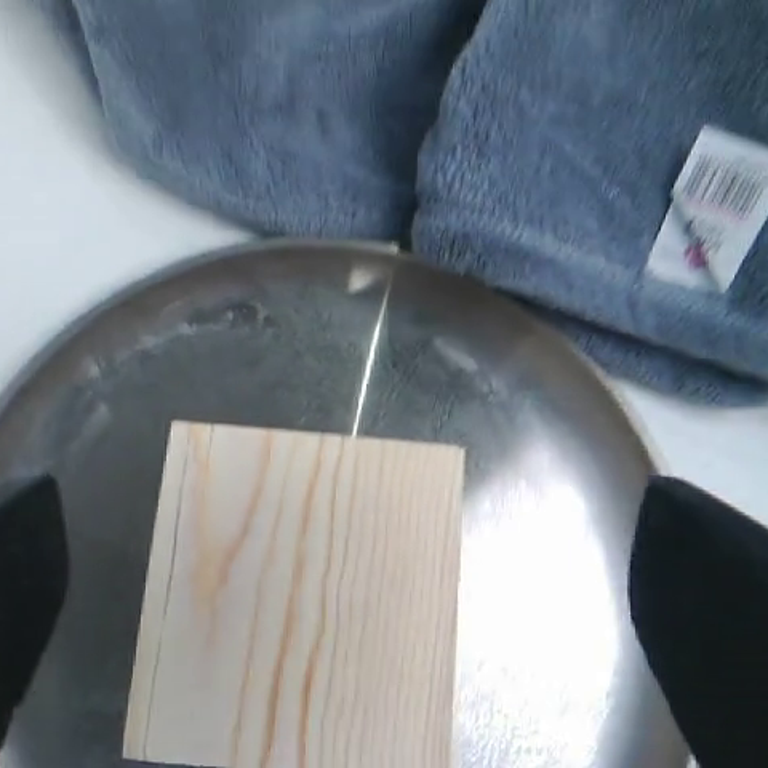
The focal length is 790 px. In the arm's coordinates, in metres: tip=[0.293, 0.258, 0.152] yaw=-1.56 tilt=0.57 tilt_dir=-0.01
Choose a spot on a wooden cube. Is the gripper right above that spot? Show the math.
Wooden cube: pixel (301, 592)
Spot straight below the gripper: (335, 554)
Error right in the picture ≈ -0.008 m
Error up in the picture ≈ -0.009 m
Picture right, in the arm's axes = (cos(yaw), sin(yaw)) = (cos(-1.56), sin(-1.56)) = (0.011, -1.000)
Picture up, in the arm's axes = (-sin(yaw), cos(yaw)) = (1.000, 0.011)
Move = error right × picture right + error up × picture up = -0.008 × (0.011, -1.000) + (-0.009) × (1.000, 0.011) = (-0.009, 0.008) m
Goal = tip + move = (0.293, 0.258) + (-0.009, 0.008) = (0.284, 0.266) m
Distance to move = √((-0.009)² + 0.008²) = 0.012 m
Lined up (within 0.02 m)? 0.012 < 0.02, so yes
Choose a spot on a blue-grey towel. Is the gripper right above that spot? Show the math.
Blue-grey towel: pixel (549, 192)
Spot straight below the gripper: (335, 554)
Error right in the picture ≈ 0.068 m
Error up in the picture ≈ 0.112 m
Picture right, in the arm's axes = (cos(yaw), sin(yaw)) = (cos(-1.56), sin(-1.56)) = (0.011, -1.000)
Picture up, in the arm's axes = (-sin(yaw), cos(yaw)) = (1.000, 0.011)
Move = error right × picture right + error up × picture up = 0.068 × (0.011, -1.000) + 0.112 × (1.000, 0.011) = (0.113, -0.067) m
Goal = tip + move = (0.293, 0.258) + (0.113, -0.067) = (0.406, 0.191) m
Distance to move = √(0.113² + (-0.067)²) = 0.131 m
Lined up (within 0.02 m)? 0.131 ≥ 0.02, so no
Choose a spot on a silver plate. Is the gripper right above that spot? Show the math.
Silver plate: pixel (213, 344)
Spot straight below the gripper: (335, 554)
Error right in the picture ≈ -0.043 m
Error up in the picture ≈ 0.071 m
Picture right, in the arm's axes = (cos(yaw), sin(yaw)) = (cos(-1.56), sin(-1.56)) = (0.011, -1.000)
Picture up, in the arm's axes = (-sin(yaw), cos(yaw)) = (1.000, 0.011)
Move = error right × picture right + error up × picture up = -0.043 × (0.011, -1.000) + 0.071 × (1.000, 0.011) = (0.071, 0.044) m
Goal = tip + move = (0.293, 0.258) + (0.071, 0.044) = (0.364, 0.302) m
Distance to move = √(0.071² + 0.044²) = 0.084 m
Lined up (within 0.02 m)? 0.084 ≥ 0.02, so no
